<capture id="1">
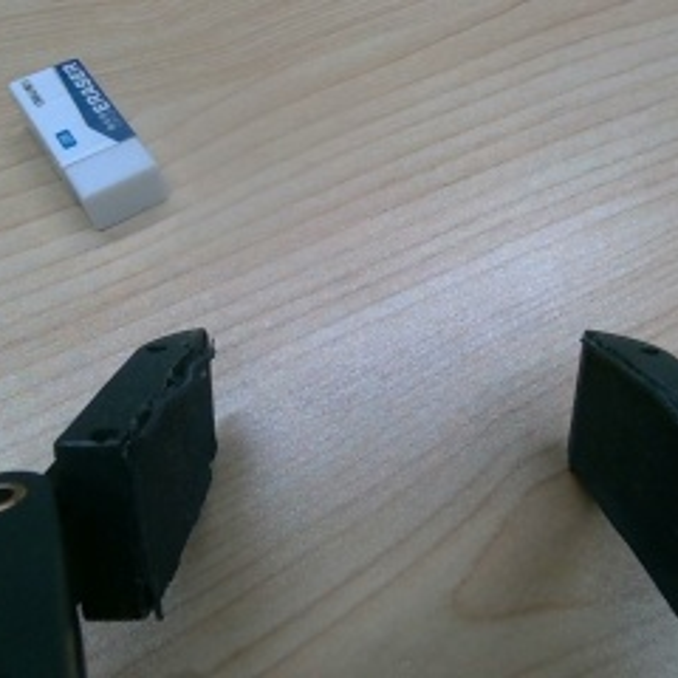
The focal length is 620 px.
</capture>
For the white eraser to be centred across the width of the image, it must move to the right.
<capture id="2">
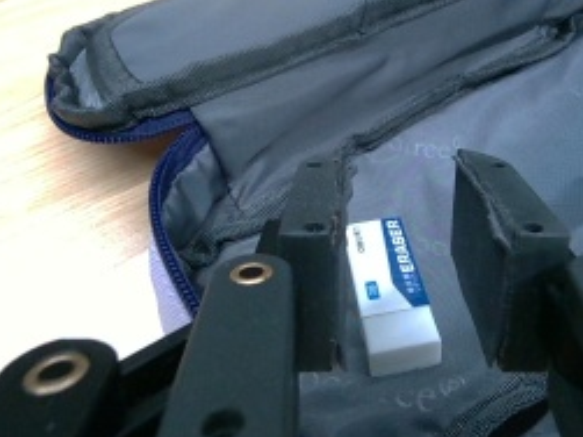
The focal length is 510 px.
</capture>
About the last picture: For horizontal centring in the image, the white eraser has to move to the left.
